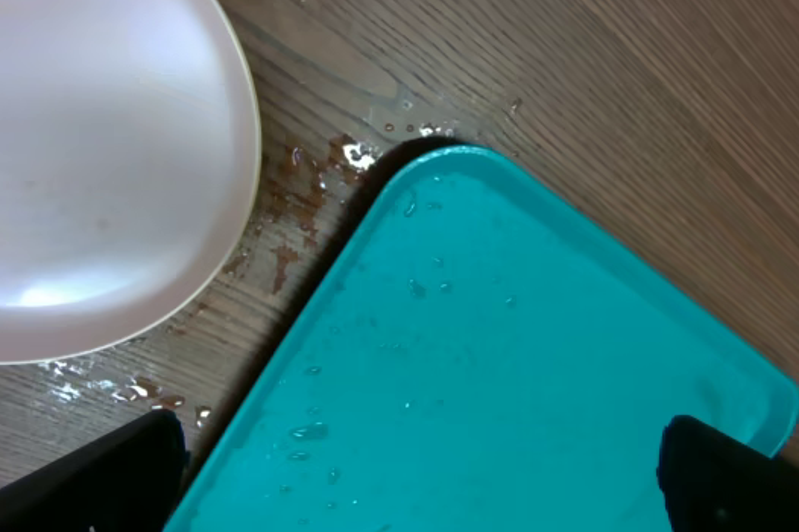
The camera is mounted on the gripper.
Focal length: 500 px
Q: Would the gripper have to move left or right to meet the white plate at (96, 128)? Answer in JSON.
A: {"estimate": "left"}
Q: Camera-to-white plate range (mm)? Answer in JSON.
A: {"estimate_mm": 200}
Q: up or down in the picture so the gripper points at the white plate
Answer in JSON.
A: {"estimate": "up"}
